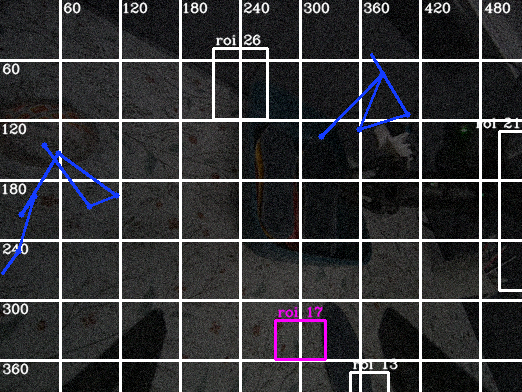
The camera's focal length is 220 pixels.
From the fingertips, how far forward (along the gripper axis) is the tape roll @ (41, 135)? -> 7.8 inches
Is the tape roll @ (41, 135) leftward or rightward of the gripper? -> left
